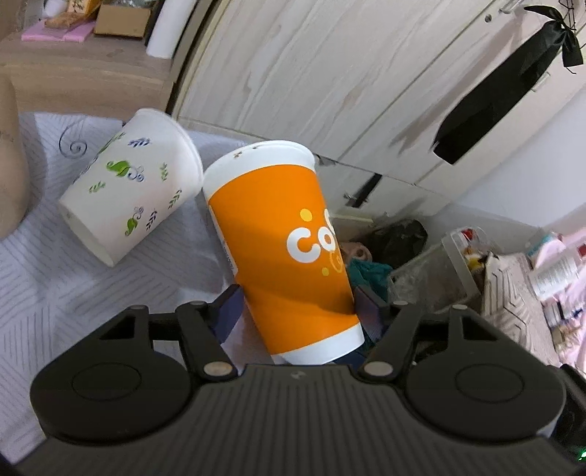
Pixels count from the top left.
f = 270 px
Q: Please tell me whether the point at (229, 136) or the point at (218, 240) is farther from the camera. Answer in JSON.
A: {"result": "point at (229, 136)"}
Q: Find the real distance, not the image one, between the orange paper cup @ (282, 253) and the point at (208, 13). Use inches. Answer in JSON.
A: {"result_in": 16.0}
